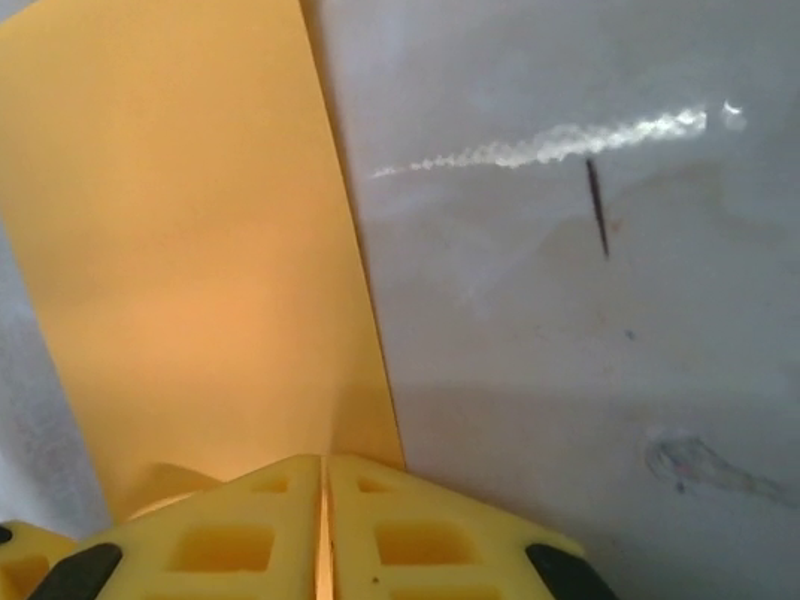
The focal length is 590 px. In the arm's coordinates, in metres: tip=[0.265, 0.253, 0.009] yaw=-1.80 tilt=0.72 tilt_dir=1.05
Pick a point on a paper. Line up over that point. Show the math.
Paper: pixel (145, 111)
Going straight down, the gripper lands at: (336, 474)
Error right in the image ~ -0.041 m
Error up in the image ~ 0.057 m
Image right, in the arm's axes = (cos(yaw), sin(yaw)) = (cos(-1.80), sin(-1.80)) = (-0.227, -0.974)
Image up, in the arm's axes = (-sin(yaw), cos(yaw)) = (0.974, -0.227)
Move = error right * image right + error up * image up = -0.041 * (-0.227, -0.974) + 0.057 * (0.974, -0.227) = (0.065, 0.027) m
Goal = tip + move = (0.265, 0.253) + (0.065, 0.027) = (0.330, 0.280) m
Length of the move = sqrt(0.065**2 + 0.027**2) = 0.070 m
Lined up already (within 0.02 m)? 0.070 >= 0.02, so no
